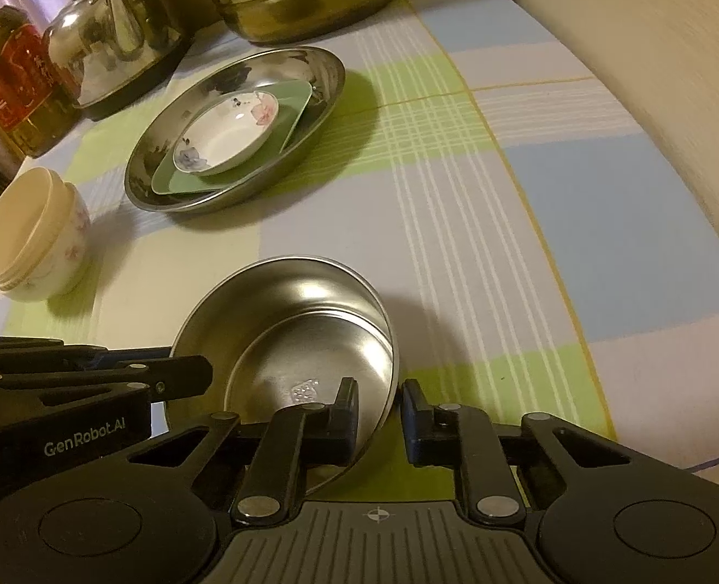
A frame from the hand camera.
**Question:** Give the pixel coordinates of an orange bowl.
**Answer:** Not in this picture.

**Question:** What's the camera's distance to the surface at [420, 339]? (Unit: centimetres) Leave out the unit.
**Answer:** 21.0

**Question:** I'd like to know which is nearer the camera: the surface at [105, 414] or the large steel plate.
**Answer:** surface at [105, 414]

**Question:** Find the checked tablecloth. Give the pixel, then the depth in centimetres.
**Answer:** [488, 198], 24.3 centimeters

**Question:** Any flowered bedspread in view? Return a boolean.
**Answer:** False

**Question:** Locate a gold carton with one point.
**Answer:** Not in this picture.

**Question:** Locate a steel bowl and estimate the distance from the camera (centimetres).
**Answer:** [301, 334], 19.7 centimeters

